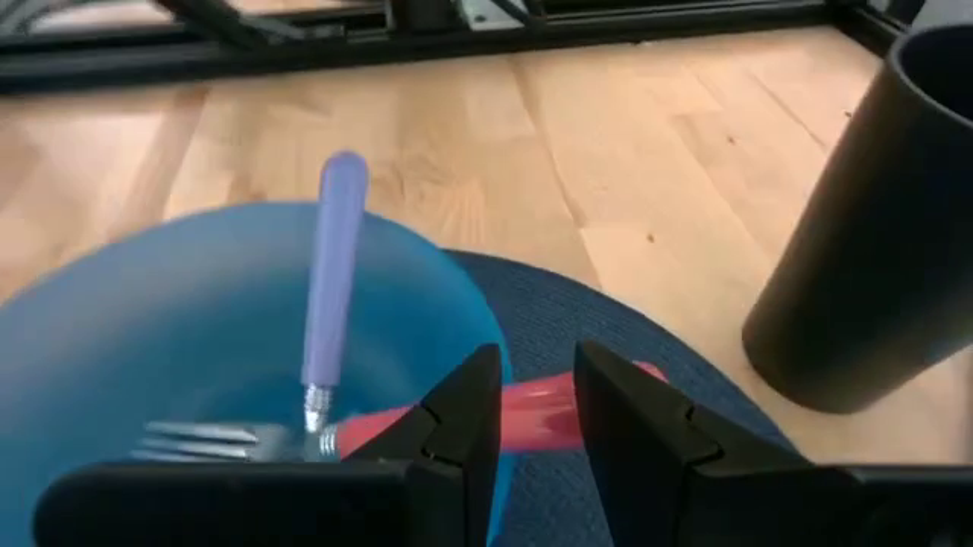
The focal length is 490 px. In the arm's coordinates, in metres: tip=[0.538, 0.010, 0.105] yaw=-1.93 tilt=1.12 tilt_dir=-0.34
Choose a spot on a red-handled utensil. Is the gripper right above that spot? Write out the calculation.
Red-handled utensil: at (535, 414)
Going straight down, the gripper lands at: (534, 385)
Offset right in the image ≈ 0.000 m
Offset up in the image ≈ -0.008 m
Image right, in the arm's axes = (cos(yaw), sin(yaw)) = (cos(-1.93), sin(-1.93)) = (-0.352, -0.936)
Image up, in the arm's axes = (-sin(yaw), cos(yaw)) = (0.936, -0.352)
Move = offset right · image right + offset up · image up = 0.000 · (-0.352, -0.936) + (-0.008) · (0.936, -0.352) = (-0.007, 0.003) m
Target = tip + move = (0.538, 0.010) + (-0.007, 0.003) = (0.531, 0.013) m
Length of the move = √((-0.007)² + 0.003²) = 0.008 m
Lined up (within 0.02 m)? 0.008 < 0.02, so yes
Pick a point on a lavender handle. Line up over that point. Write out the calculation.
Lavender handle: at (330, 289)
Going straight down, the gripper lands at: (534, 385)
Offset right in the image ≈ -0.067 m
Offset up in the image ≈ 0.052 m
Image right, in the arm's axes = (cos(yaw), sin(yaw)) = (cos(-1.93), sin(-1.93)) = (-0.352, -0.936)
Image up, in the arm's axes = (-sin(yaw), cos(yaw)) = (0.936, -0.352)
Move = offset right · image right + offset up · image up = -0.067 · (-0.352, -0.936) + 0.052 · (0.936, -0.352) = (0.072, 0.044) m
Target = tip + move = (0.538, 0.010) + (0.072, 0.044) = (0.610, 0.054) m
Length of the move = √(0.072² + 0.044²) = 0.084 m
Already lined up (within 0.02 m)? 0.084 ≥ 0.02, so no
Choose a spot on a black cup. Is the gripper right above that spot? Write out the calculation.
Black cup: at (873, 242)
Going straight down, the gripper lands at: (534, 385)
Offset right in the image ≈ 0.104 m
Offset up in the image ≈ 0.045 m
Image right, in the arm's axes = (cos(yaw), sin(yaw)) = (cos(-1.93), sin(-1.93)) = (-0.352, -0.936)
Image up, in the arm's axes = (-sin(yaw), cos(yaw)) = (0.936, -0.352)
Move = offset right · image right + offset up · image up = 0.104 · (-0.352, -0.936) + 0.045 · (0.936, -0.352) = (0.006, -0.113) m
Target = tip + move = (0.538, 0.010) + (0.006, -0.113) = (0.544, -0.103) m
Length of the move = √(0.006² + (-0.113)²) = 0.113 m
Lined up (within 0.02 m)? 0.113 ≥ 0.02, so no
